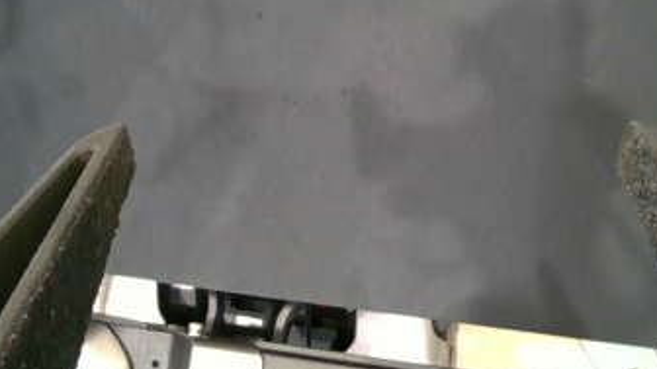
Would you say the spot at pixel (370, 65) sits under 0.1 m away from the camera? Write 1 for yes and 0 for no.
0
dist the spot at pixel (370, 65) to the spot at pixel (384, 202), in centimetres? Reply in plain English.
The distance separating the spot at pixel (370, 65) and the spot at pixel (384, 202) is roughly 7.1 cm.
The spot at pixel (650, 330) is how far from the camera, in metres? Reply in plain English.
The spot at pixel (650, 330) is at a depth of 0.317 m.
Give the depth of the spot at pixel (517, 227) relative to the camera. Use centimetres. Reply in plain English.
Relative to the camera, the spot at pixel (517, 227) sits at a depth of 31.9 cm.
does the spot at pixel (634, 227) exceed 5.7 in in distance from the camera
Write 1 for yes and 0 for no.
1
